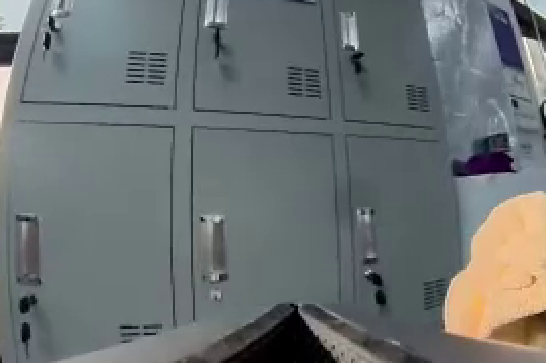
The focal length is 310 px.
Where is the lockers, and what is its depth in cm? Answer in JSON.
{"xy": [214, 169], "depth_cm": 49.5}
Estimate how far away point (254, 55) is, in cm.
56.0
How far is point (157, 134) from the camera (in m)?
0.472
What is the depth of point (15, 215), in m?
0.373
